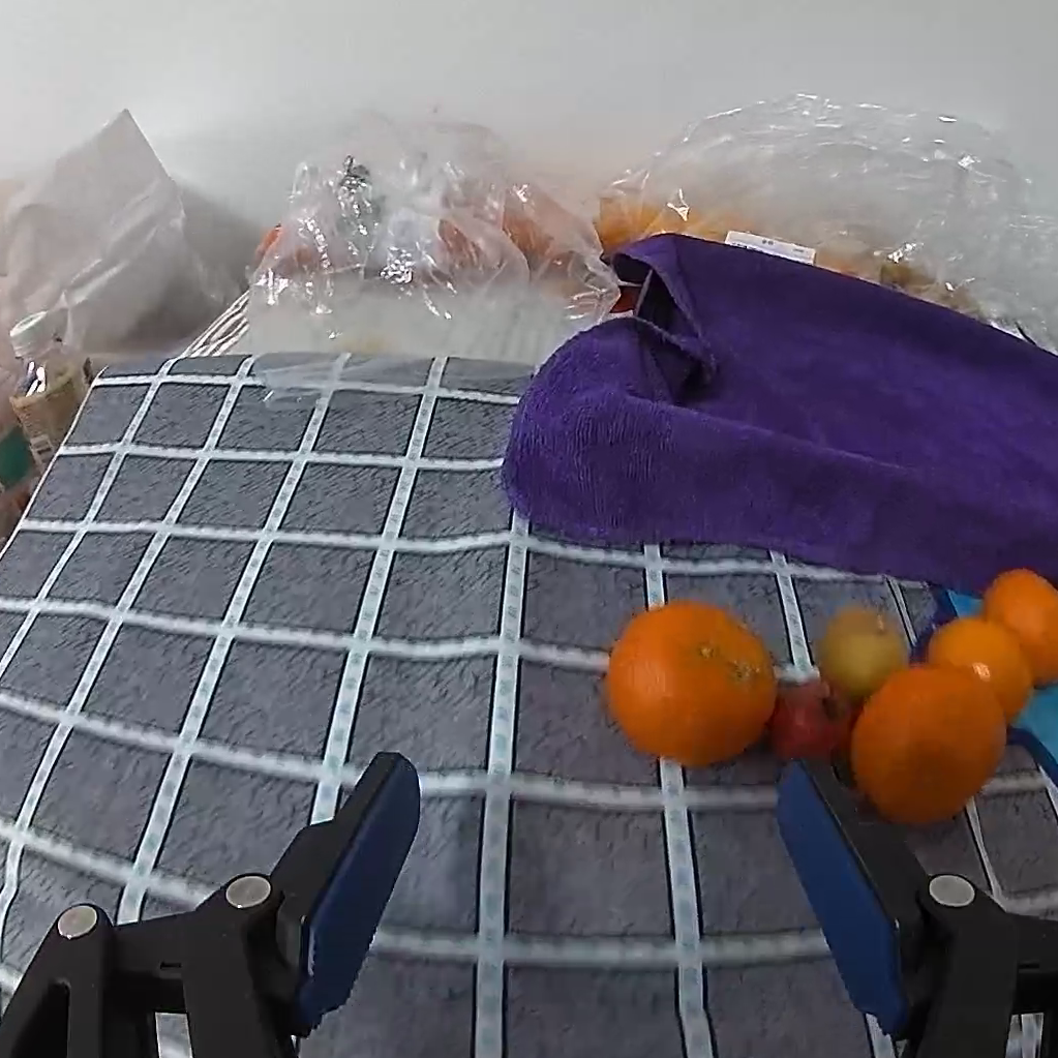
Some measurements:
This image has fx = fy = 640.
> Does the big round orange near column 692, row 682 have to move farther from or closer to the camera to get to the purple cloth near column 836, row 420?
farther
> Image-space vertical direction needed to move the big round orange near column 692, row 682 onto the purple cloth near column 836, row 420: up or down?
up
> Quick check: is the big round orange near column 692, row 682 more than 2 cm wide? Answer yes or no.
yes
